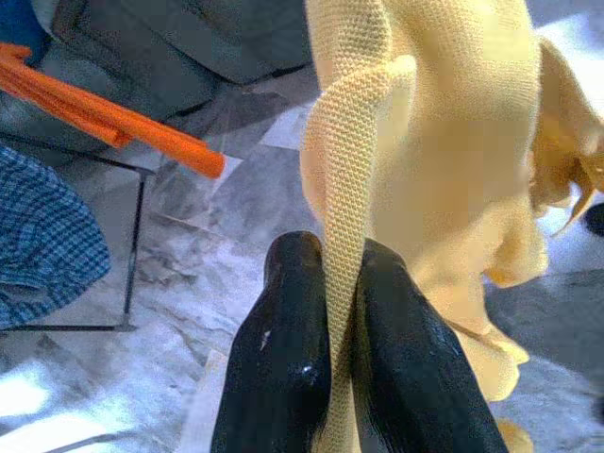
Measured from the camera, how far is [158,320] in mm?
1050

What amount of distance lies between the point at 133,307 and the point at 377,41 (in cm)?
119.3

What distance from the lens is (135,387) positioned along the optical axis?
1.03 metres

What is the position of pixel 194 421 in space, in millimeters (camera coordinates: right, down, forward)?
(-263, 476, 908)

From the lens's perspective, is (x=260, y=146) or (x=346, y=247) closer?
(x=346, y=247)

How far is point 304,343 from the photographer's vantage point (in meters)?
0.06

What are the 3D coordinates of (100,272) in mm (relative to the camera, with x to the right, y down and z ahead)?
(-403, 95, 746)

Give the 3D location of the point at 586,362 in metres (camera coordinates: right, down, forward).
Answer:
(0.455, 0.223, 0.602)

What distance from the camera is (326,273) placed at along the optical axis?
73 mm

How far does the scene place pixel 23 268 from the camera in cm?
63.6

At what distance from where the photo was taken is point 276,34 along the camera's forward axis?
86.0cm

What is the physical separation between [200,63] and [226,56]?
0.285 ft

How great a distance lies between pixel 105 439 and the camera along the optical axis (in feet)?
3.40

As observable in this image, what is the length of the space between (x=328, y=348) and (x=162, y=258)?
1.12 m

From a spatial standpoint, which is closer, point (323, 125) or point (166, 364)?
point (323, 125)

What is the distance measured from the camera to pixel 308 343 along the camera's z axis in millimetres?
60

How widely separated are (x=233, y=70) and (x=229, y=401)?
41.94 inches

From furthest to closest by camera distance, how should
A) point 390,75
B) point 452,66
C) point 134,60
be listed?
1. point 134,60
2. point 452,66
3. point 390,75

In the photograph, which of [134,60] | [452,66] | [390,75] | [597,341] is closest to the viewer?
[390,75]

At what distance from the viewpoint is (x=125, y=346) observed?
1.09m

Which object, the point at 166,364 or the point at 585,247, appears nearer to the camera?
the point at 585,247

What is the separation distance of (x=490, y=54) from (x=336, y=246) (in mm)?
76

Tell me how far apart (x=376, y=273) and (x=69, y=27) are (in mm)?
1064
